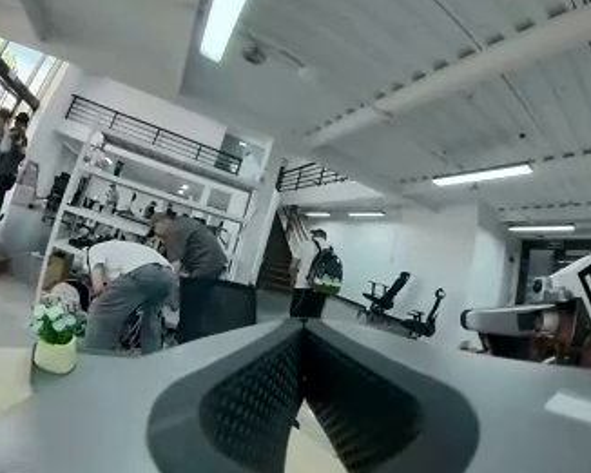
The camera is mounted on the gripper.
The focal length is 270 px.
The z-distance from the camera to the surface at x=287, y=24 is 169.8 centimetres.
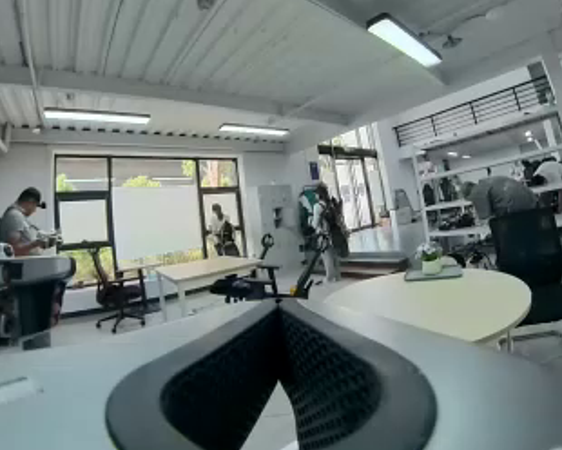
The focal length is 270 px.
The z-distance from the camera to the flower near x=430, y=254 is 151.8 centimetres.
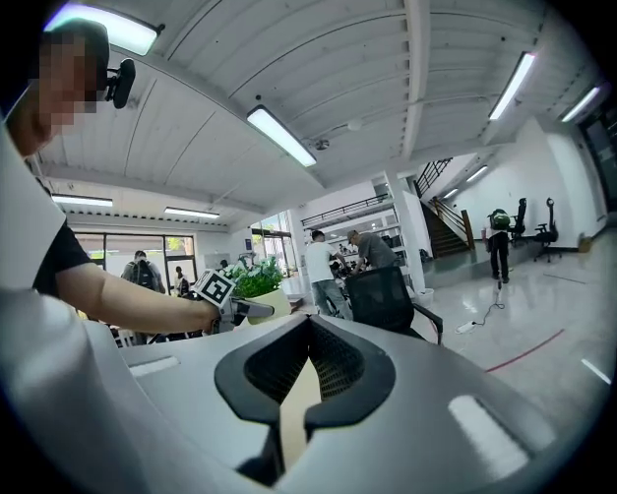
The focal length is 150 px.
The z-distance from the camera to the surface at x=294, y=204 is 369.0 centimetres.
